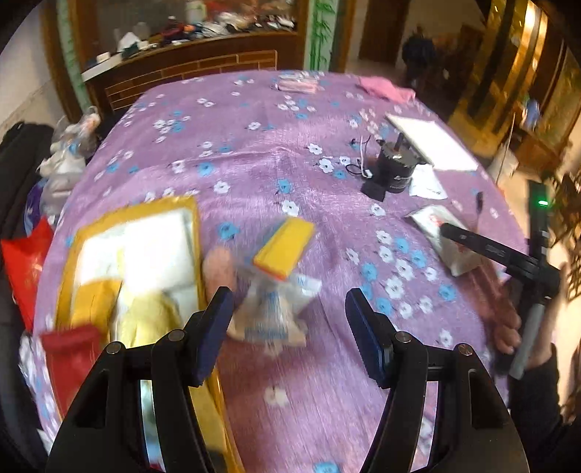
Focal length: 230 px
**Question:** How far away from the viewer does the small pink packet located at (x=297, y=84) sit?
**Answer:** Roughly 45.7 cm.

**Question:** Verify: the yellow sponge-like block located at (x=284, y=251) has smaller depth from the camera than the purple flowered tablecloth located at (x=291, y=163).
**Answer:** Yes.

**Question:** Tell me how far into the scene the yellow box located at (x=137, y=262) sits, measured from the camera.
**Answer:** Maybe 16.7 cm.

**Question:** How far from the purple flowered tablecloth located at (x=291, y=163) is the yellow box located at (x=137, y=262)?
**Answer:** About 23.1 cm apart.

